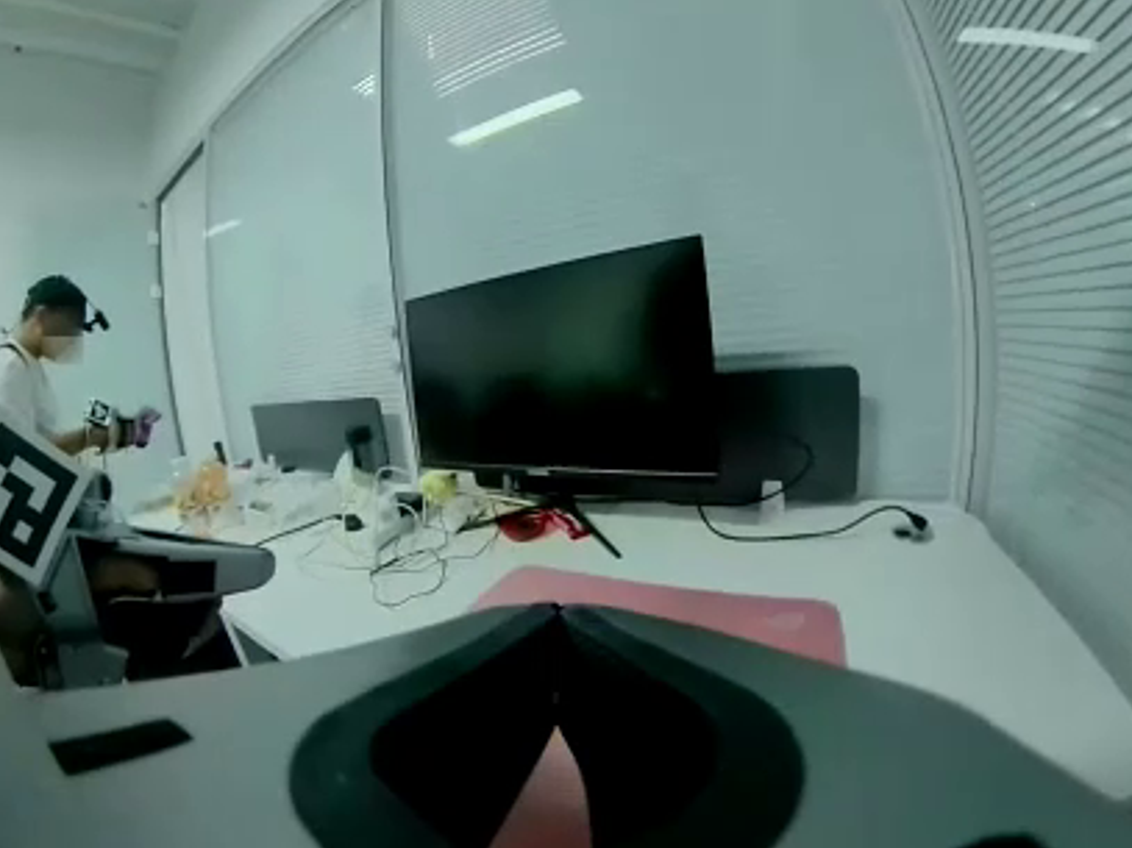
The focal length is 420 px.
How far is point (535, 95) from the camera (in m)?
0.817
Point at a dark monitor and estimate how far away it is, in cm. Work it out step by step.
Position in the image: (579, 368)
Edges: (553, 269), (571, 474)
Size in pixels = sqrt((571 - 553)^2 + (474 - 269)^2) = 206 px
Real size: about 34.9 cm
Distance = focal length * real size / size in pixels = 420 * 34.9 / 206 = 71.2 cm
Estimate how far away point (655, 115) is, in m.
0.721
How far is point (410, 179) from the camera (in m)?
1.003
